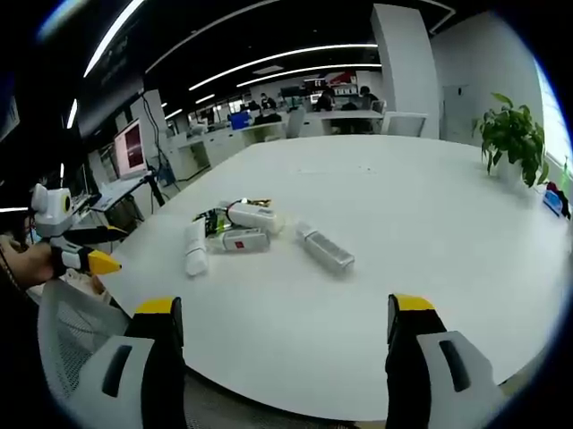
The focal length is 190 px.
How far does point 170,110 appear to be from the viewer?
4.314m

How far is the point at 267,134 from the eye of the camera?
2.754 meters

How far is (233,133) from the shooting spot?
2.570 m

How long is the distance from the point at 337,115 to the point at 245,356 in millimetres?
2761

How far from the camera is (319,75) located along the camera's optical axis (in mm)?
4885

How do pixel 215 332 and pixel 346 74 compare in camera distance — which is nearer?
pixel 215 332

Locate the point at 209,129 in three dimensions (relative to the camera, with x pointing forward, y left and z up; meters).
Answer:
(4.501, 2.040, 2.349)

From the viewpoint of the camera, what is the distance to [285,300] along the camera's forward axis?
0.237 meters

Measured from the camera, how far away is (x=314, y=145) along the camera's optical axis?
89.9 cm

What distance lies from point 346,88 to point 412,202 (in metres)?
6.405

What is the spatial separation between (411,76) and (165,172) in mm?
4799

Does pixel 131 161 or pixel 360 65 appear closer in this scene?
pixel 131 161

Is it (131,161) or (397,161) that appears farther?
(131,161)

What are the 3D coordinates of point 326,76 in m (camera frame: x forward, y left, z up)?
(4.872, -1.388, 4.555)

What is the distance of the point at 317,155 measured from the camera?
72.8 centimetres

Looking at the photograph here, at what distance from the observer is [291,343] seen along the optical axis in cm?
18.3

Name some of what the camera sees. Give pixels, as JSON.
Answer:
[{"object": "green plant", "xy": [513, 134]}]

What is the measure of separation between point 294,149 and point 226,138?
2.181 m
